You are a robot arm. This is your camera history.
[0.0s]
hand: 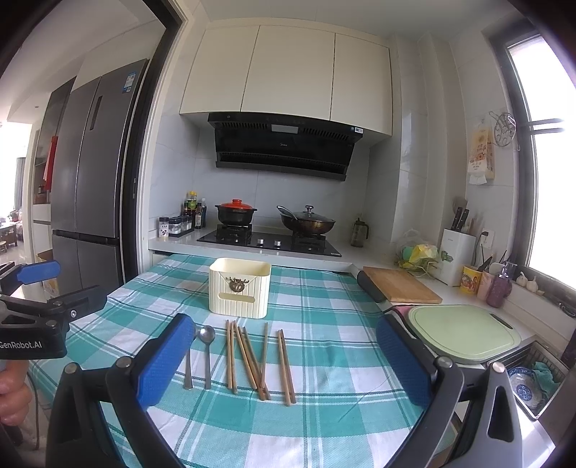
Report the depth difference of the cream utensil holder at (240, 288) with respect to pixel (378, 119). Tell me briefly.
Around -19 inches, I think.

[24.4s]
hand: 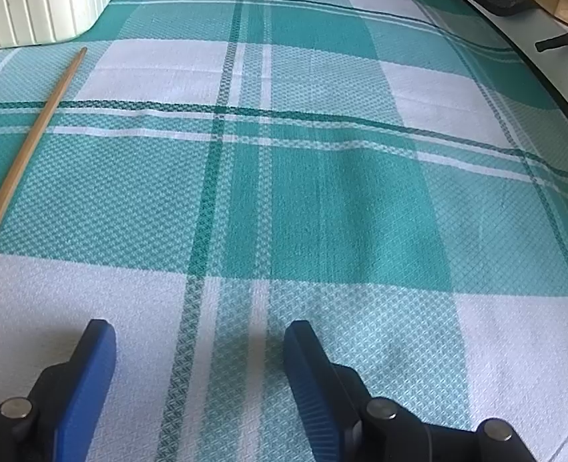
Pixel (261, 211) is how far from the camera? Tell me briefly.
The camera is 6 inches from pixel (261, 211).

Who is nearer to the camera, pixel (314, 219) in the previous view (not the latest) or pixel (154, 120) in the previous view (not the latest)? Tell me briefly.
It's pixel (154, 120) in the previous view (not the latest).

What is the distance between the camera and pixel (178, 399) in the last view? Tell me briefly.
Depth: 4 inches.

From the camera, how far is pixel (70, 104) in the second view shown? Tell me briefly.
Roughly 7 inches.

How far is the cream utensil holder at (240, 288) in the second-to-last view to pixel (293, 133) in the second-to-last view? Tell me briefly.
That's roughly 41 inches.

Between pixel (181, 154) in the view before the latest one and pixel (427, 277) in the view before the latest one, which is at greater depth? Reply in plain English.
Pixel (181, 154) in the view before the latest one, I'd say.

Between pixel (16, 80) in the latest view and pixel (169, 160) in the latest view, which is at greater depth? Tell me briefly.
Pixel (16, 80) in the latest view sits farther back.

